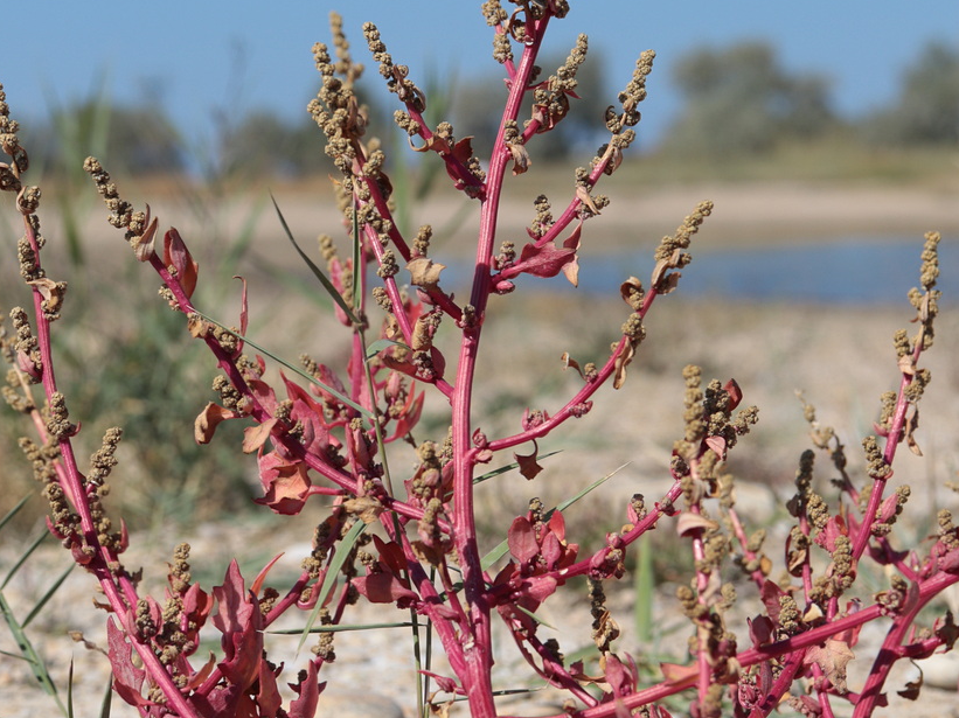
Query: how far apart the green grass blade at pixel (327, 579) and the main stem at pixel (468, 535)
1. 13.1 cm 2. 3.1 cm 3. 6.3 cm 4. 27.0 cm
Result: 2
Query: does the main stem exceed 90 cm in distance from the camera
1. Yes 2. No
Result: 2
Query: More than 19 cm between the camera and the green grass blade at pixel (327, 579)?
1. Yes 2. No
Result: 1
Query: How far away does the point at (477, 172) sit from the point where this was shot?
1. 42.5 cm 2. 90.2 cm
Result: 1
